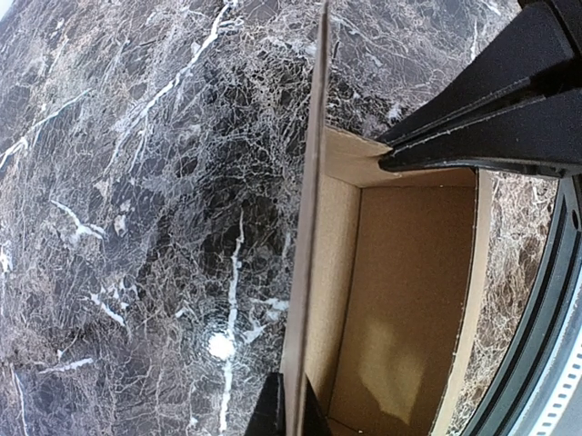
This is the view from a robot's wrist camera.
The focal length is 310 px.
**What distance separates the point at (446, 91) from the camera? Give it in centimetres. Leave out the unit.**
8.2

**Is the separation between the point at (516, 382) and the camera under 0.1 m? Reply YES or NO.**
NO

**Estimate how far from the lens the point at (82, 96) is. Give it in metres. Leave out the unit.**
0.230

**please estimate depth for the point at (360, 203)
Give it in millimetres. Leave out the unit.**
202

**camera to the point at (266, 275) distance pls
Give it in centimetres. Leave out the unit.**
21.2

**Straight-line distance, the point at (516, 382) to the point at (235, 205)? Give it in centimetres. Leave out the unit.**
28.3

